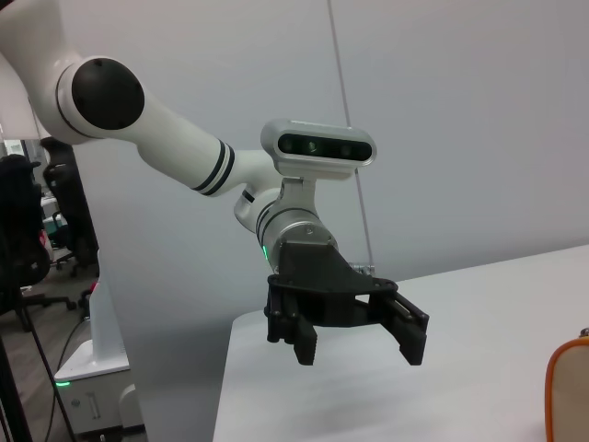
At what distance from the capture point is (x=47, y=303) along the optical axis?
298.7cm

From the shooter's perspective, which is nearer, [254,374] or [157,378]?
[254,374]

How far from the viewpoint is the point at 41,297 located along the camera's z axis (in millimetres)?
3023

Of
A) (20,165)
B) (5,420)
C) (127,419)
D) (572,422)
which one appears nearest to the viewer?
(572,422)

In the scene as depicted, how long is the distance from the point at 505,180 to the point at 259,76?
407mm

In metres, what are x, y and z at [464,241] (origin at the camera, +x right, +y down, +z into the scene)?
(0.257, 0.030, 0.878)

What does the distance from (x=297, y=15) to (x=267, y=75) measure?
0.313 feet

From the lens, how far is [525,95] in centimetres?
83.6

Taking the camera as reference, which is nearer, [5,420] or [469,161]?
[469,161]

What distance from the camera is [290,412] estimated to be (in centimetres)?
52.5

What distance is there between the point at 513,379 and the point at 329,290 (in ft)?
0.650

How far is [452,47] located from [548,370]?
56.9 cm

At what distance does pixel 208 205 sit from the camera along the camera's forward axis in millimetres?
834

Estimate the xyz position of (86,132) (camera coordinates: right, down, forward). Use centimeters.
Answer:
(-18.3, -7.7, 48.0)

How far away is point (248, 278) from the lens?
0.858 meters

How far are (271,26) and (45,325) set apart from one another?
2320 millimetres

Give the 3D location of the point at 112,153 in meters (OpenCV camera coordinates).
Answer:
(-0.273, -0.100, 0.815)

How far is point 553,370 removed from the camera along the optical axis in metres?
0.379

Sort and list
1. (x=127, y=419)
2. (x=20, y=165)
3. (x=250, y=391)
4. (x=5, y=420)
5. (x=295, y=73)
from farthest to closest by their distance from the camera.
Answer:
(x=20, y=165) > (x=127, y=419) > (x=5, y=420) > (x=295, y=73) > (x=250, y=391)

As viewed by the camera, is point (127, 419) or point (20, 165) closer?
point (127, 419)

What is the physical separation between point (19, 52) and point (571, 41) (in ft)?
2.404

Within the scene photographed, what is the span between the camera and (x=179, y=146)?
0.533 m

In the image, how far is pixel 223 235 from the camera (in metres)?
0.844
